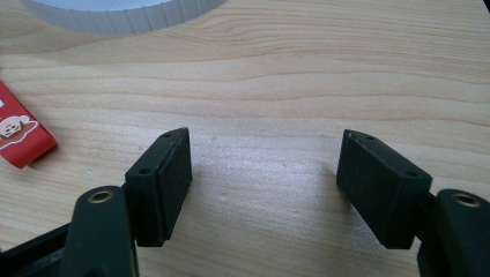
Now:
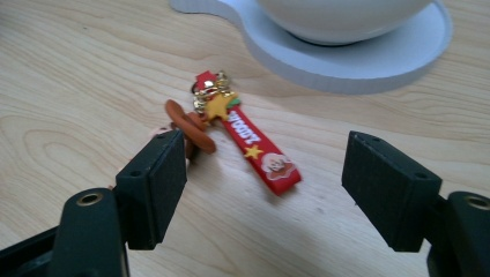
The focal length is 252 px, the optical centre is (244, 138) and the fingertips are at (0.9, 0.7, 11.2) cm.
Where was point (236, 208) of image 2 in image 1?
out of view
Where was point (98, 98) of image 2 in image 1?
out of view
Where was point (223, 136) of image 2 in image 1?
out of view
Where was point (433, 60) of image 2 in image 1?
out of view
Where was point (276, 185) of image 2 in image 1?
[7, 154]
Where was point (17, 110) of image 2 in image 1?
out of view
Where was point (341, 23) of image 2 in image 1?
out of view
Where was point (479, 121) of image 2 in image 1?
[281, 33]
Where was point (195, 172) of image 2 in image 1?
out of view
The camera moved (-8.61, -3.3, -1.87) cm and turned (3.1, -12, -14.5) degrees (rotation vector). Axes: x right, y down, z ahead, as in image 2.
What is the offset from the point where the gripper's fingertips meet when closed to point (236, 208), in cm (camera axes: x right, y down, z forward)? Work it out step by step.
Match in image 1: out of view, so can't triangulate
Estimated depth ≈ 13.9 cm
Right of the camera = (x − centre x) × depth / focal length = (236 − 244) × 13.9 / 252 = -0.4 cm
Down from the camera = (y − centre y) × depth / focal length = (208 − 138) × 13.9 / 252 = 3.9 cm
From the fingertips = (right, down, depth) − fingertips = (-0.4, 3.9, 13.9) − (0.9, 0.7, 11.2) = (-1.3, 3.2, 2.7) cm
Is that point where the fingertips would close? no
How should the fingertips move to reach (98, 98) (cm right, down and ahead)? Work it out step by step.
Match in image 1: out of view, so can't triangulate
Estimated depth ≈ 19.0 cm
Right of the camera = (x − centre x) × depth / focal length = (98 − 244) × 19.0 / 252 = -11.0 cm
Down from the camera = (y − centre y) × depth / focal length = (98 − 138) × 19.0 / 252 = -3.0 cm
From the fingertips = (right, down, depth) − fingertips = (-11.0, -3.0, 19.0) − (0.9, 0.7, 11.2) = (-11.9, -3.7, 7.8) cm
Is that point where the fingertips would close? no
